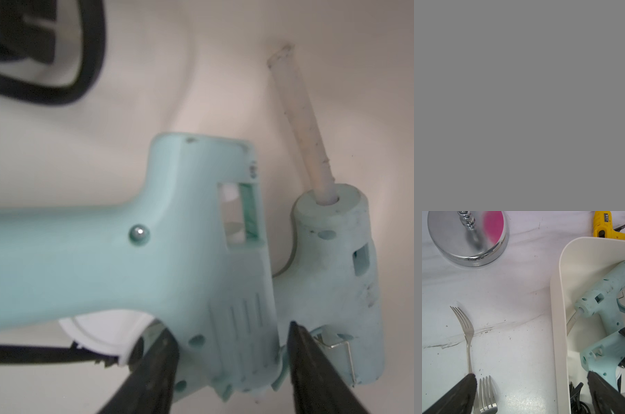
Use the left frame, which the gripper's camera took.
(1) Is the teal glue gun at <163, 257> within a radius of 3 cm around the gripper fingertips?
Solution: no
